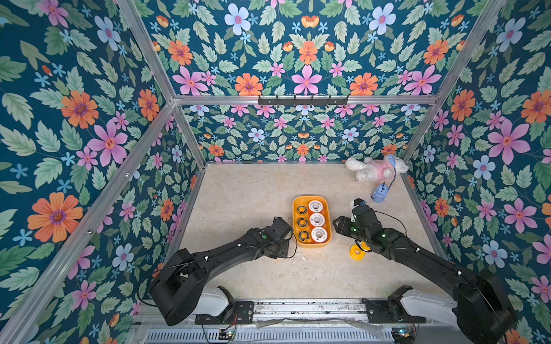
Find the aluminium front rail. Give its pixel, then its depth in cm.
(267, 312), 76.6 cm
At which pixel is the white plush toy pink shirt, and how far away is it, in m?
(367, 169), 1.057 m
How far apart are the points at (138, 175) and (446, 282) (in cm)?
99.3
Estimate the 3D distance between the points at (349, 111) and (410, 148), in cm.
42.0
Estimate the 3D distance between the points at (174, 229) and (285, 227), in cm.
63.2
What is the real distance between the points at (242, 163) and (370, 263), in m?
0.848
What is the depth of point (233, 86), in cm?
91.5
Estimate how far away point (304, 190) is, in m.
1.106
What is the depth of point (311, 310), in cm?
76.2
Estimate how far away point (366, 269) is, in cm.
85.3
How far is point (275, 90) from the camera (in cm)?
93.0
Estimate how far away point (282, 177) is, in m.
1.158
